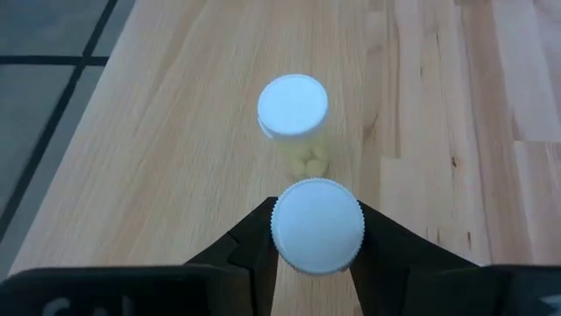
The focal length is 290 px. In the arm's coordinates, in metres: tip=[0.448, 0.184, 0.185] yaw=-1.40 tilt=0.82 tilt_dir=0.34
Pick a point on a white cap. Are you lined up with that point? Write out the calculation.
White cap: at (316, 219)
Spot straight below the gripper: (309, 210)
Error right in the image ≈ 0.004 m
Error up in the image ≈ -0.012 m
Image right, in the arm's axes = (cos(yaw), sin(yaw)) = (cos(-1.40), sin(-1.40)) = (0.170, -0.985)
Image up, in the arm's axes = (-sin(yaw), cos(yaw)) = (0.985, 0.170)
Move = error right × image right + error up × image up = 0.004 × (0.170, -0.985) + (-0.012) × (0.985, 0.170) = (-0.011, -0.006) m
Goal = tip + move = (0.448, 0.184) + (-0.011, -0.006) = (0.437, 0.178) m
Distance to move = √((-0.011)² + (-0.006)²) = 0.013 m
Lined up (within 0.02 m)? 0.013 < 0.02, so yes
